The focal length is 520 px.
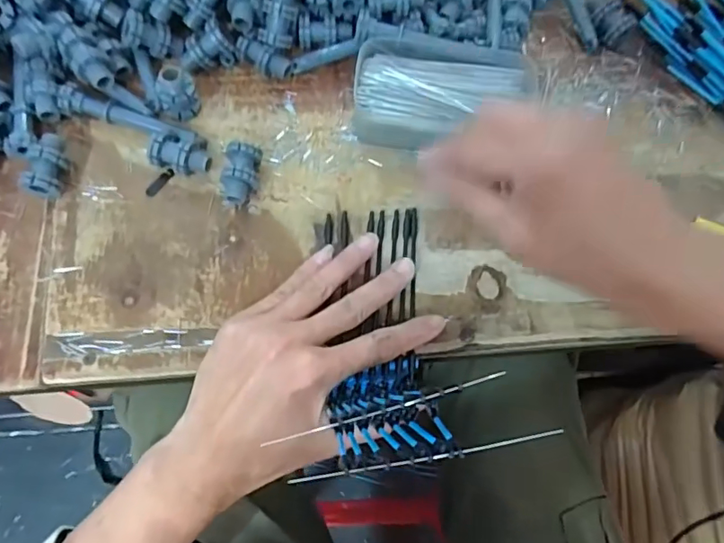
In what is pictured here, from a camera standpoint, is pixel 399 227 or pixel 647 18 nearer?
pixel 399 227

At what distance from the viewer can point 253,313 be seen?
0.300 m

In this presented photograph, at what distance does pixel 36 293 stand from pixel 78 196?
6.7 centimetres

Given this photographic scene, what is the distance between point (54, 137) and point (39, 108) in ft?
0.078

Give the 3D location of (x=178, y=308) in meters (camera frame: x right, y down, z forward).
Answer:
(-0.114, 0.023, 0.323)

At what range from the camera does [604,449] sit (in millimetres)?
937

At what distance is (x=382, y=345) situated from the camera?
0.299m

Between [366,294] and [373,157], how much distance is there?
0.105m

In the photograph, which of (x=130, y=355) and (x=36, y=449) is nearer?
(x=130, y=355)

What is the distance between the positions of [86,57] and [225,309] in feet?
0.614

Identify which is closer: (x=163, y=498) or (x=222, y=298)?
(x=163, y=498)

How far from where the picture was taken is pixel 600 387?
1014 mm

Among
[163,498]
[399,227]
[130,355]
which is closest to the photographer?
[163,498]

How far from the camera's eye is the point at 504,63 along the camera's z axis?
1.174ft

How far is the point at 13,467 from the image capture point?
103.6 centimetres

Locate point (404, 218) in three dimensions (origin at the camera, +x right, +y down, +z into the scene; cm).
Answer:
(2.9, -3.6, 34.9)

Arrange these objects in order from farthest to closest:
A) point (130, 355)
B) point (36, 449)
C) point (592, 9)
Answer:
point (36, 449)
point (592, 9)
point (130, 355)

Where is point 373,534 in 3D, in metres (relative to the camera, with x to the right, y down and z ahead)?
(0.022, 0.512, 1.012)

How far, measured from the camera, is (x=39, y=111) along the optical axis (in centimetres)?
34.0

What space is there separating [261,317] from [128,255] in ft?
0.344

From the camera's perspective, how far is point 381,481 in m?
1.009

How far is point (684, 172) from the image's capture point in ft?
1.230

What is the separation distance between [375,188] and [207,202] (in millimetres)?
112
